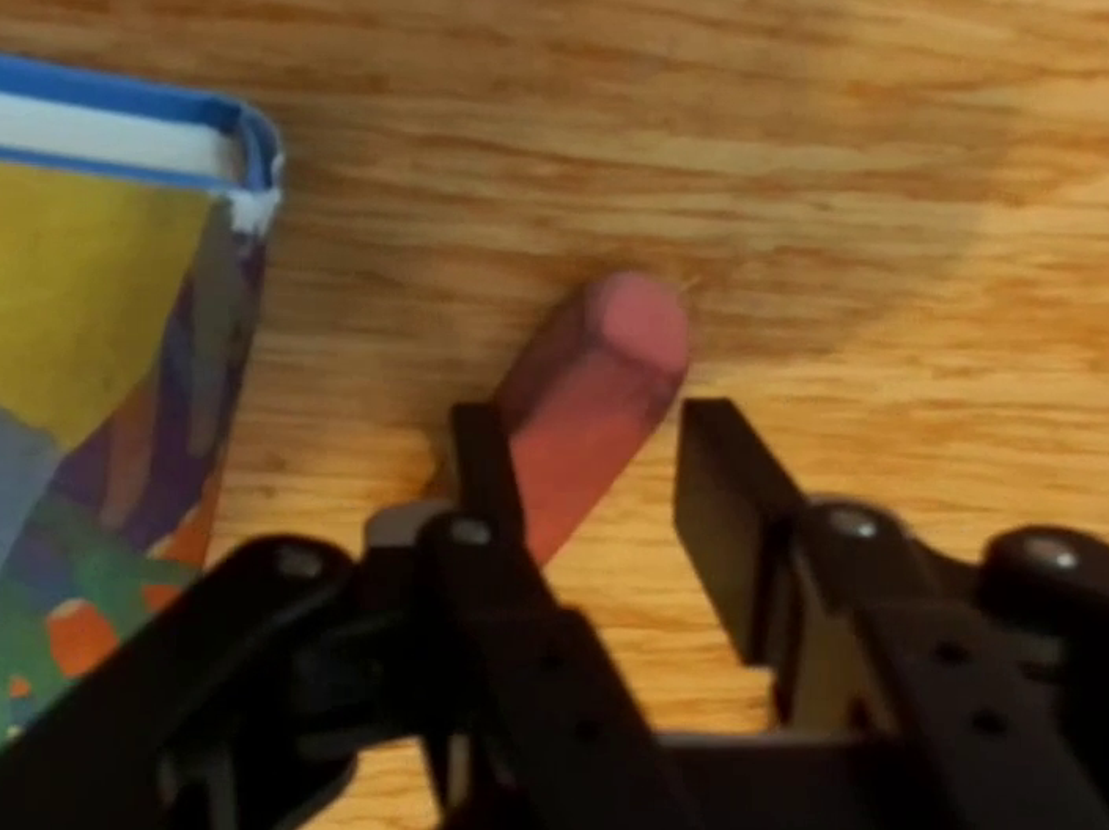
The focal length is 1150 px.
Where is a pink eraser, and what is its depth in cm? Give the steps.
Pixel: (590, 387)
Opposite edges: (519, 356), (637, 450)
Span in the image = sqrt((637 - 519)^2 + (450 - 356)^2) = 151 px
True span: about 2.2 cm
Distance from the camera = focal length * true span / span in the image = 1150 * 2.2 / 151 = 16.8 cm
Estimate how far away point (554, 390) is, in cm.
16.6
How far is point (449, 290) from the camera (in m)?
0.167
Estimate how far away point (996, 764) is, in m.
0.083
